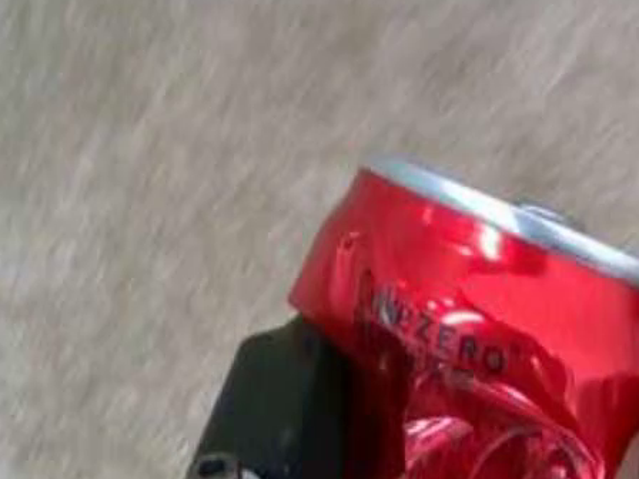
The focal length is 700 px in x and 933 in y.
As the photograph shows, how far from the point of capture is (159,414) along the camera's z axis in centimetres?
28.8

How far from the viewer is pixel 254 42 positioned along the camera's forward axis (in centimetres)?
28.2

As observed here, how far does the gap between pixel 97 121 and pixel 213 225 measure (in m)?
0.052

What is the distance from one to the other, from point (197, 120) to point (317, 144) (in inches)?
1.82

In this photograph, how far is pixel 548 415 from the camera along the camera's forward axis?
0.092 metres

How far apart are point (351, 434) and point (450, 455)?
0.064 ft

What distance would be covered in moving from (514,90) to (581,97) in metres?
0.027

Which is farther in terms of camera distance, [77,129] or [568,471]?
[77,129]

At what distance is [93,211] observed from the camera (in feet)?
0.949

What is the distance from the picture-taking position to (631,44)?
268mm

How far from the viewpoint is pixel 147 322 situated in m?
0.288

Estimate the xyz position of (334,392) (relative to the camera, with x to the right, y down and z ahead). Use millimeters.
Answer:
(3, 18, 108)

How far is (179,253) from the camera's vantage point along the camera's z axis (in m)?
0.287

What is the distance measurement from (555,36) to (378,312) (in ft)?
0.661

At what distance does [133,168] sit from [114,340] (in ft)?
0.167

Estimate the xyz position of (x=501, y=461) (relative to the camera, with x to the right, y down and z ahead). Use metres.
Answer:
(0.026, 0.024, 0.095)

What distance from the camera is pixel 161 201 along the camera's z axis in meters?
0.287

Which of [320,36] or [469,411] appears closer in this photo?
[469,411]

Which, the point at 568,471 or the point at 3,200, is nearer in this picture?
the point at 568,471

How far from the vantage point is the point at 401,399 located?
0.102 m

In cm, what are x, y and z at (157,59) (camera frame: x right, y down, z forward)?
(-5.9, -5.0, 28.5)
